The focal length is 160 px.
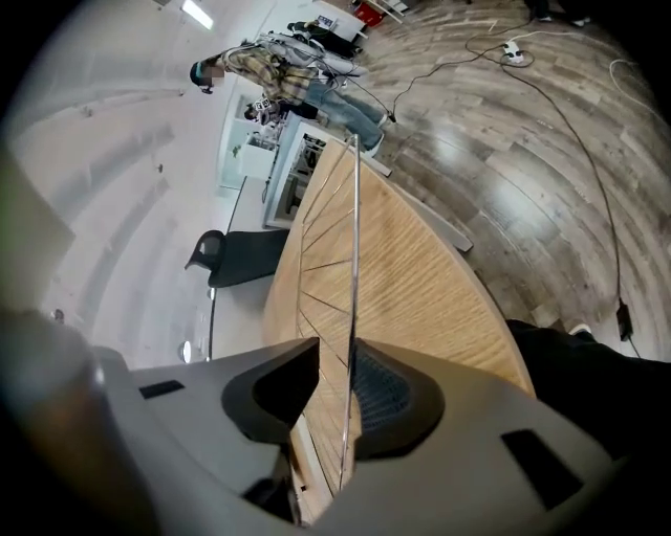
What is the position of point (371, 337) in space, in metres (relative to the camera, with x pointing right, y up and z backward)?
(0.029, -0.061, -0.123)

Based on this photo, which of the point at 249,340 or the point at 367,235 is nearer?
the point at 367,235

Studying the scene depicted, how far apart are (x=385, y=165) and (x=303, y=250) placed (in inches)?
51.28

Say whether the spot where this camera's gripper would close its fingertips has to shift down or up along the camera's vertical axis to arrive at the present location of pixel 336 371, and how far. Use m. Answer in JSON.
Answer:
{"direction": "down", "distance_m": 0.072}

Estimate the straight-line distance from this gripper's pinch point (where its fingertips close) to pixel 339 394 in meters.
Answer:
0.109

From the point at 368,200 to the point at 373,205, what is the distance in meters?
0.011

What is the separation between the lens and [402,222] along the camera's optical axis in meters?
0.108

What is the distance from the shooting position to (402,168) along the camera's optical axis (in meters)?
1.049

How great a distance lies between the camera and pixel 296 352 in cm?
8.2

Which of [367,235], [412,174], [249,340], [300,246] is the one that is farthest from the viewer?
[412,174]

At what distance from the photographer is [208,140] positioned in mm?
2886

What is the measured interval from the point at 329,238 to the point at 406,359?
0.166 metres

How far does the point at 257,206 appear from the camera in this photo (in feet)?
4.219

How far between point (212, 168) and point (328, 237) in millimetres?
5508

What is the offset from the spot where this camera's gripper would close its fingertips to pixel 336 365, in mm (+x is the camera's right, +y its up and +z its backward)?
(7, -65, -58)

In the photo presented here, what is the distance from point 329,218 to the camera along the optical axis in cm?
21.2

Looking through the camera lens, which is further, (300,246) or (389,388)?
(300,246)

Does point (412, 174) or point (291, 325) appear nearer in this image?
point (291, 325)

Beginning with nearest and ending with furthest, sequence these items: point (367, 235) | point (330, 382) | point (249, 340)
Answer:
point (367, 235), point (330, 382), point (249, 340)

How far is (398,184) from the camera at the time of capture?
3.505 feet

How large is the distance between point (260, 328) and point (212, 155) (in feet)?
16.963

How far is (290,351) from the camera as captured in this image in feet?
0.271

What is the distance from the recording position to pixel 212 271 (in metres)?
0.628

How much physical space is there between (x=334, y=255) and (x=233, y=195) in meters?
5.796

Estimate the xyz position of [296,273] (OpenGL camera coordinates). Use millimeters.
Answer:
(-81, -21, -315)

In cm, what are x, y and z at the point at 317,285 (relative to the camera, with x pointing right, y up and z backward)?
(-2.7, -3.2, -22.6)

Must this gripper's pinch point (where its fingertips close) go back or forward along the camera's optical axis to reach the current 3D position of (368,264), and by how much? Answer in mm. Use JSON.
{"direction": "forward", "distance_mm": 29}
